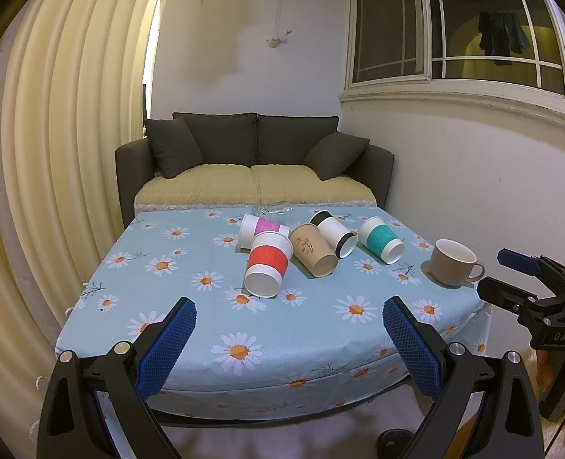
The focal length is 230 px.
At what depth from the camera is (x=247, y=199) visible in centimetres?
97.4

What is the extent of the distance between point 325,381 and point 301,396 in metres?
0.055

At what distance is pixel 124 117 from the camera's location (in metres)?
1.072

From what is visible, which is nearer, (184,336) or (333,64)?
(184,336)

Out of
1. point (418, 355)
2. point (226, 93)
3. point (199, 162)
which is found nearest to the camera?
point (418, 355)

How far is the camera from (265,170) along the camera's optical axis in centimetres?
124.5

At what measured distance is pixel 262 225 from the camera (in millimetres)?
444

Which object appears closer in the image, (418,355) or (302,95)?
(418,355)

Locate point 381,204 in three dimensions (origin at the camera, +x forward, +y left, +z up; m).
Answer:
(1.133, -0.510, 0.131)

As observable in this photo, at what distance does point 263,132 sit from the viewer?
4.527ft

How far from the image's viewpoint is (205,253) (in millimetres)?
445

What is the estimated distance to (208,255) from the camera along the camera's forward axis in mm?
443

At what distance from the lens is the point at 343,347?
268 millimetres

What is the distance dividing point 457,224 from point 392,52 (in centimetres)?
98.1

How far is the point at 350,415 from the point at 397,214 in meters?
0.923

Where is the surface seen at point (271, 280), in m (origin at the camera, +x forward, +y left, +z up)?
(0.326, 0.016, -0.072)

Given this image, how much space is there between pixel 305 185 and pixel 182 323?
1018 millimetres

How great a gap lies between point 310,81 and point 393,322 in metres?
1.723

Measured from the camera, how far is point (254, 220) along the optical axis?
0.447 meters

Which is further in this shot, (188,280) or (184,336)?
(188,280)

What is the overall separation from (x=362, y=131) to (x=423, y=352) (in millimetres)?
1483

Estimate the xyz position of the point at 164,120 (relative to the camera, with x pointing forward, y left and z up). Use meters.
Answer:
(0.981, 0.599, 0.549)

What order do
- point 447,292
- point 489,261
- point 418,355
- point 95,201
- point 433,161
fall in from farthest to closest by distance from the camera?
1. point 95,201
2. point 433,161
3. point 489,261
4. point 447,292
5. point 418,355
